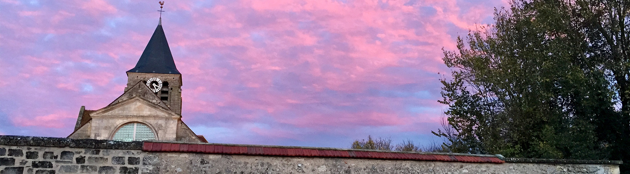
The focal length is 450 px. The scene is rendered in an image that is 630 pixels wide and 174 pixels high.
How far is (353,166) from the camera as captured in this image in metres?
6.80

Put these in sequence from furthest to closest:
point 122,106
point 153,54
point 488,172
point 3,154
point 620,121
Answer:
point 153,54
point 122,106
point 620,121
point 488,172
point 3,154

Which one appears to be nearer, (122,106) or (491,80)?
(491,80)

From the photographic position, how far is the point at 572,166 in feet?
26.3

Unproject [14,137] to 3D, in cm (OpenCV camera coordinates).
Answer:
(-372, 63, 555)

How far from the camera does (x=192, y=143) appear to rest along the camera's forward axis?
626 cm

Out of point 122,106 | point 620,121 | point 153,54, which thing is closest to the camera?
point 620,121

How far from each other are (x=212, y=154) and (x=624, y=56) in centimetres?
1471

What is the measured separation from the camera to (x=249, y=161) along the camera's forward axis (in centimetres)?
636

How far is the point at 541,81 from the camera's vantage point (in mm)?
14484

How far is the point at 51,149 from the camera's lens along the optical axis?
5676 millimetres

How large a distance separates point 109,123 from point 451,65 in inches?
719

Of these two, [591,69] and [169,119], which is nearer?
[591,69]

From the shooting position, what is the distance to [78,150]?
5766mm

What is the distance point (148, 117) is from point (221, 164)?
2062 cm

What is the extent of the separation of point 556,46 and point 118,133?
21.8 metres

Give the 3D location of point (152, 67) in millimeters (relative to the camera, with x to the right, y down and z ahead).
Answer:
(-13821, -1651, 38062)

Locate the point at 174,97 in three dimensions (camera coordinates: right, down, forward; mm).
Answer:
(-11944, 928, 38094)

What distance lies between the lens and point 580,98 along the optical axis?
1439 cm

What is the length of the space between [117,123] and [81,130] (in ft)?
6.70

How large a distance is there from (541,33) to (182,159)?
45.4 ft

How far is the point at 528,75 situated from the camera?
14.9 m

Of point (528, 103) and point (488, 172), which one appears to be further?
point (528, 103)
